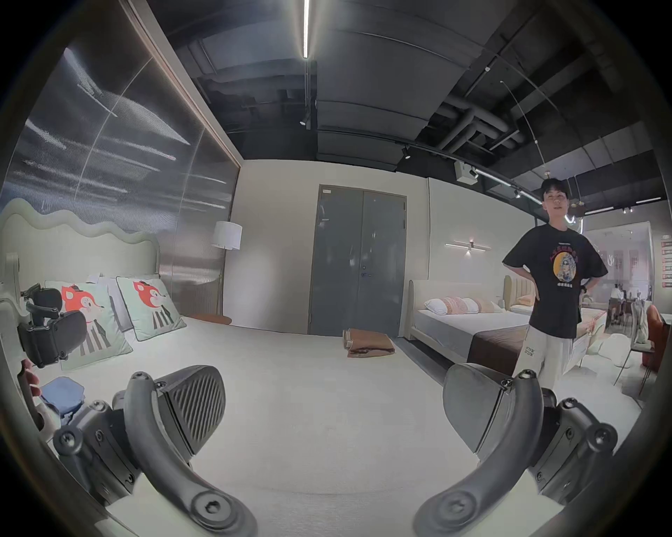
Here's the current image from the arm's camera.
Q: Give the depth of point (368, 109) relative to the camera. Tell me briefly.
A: About 1.74 metres.
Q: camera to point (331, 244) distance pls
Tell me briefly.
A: About 2.96 metres from the camera.
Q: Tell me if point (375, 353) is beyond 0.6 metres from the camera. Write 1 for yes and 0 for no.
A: 1
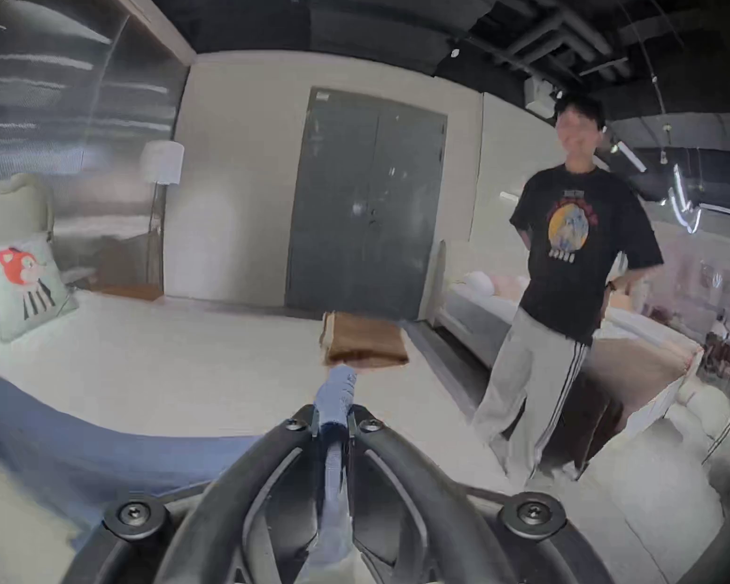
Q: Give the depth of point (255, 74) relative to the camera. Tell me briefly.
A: About 1.97 metres.
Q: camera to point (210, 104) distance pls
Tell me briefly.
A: About 1.96 metres from the camera.
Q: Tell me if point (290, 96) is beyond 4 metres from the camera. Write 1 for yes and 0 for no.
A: 0
